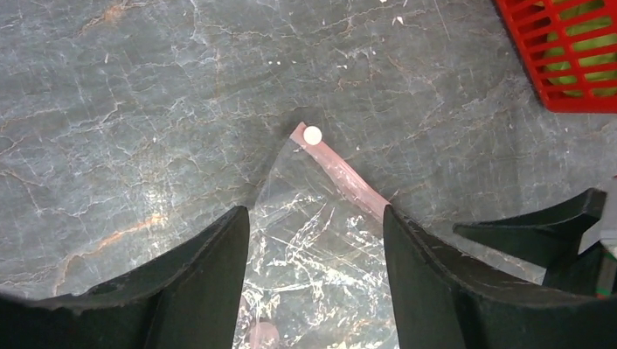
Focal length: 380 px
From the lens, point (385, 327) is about 359 mm away.
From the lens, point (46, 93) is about 290 mm away.
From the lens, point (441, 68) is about 362 mm away.
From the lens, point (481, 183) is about 377 mm away.
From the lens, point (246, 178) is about 325 mm away.
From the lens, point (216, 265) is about 104 mm away.
